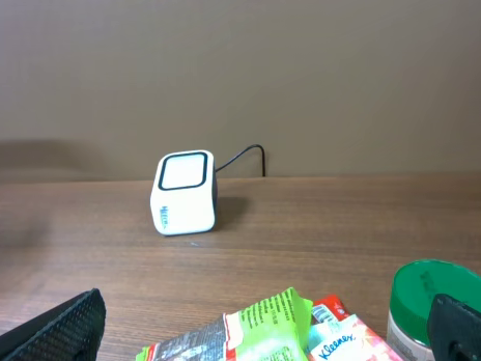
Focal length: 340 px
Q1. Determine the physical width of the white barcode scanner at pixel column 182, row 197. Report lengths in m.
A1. 0.093 m

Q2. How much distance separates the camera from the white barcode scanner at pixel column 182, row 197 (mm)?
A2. 470 mm

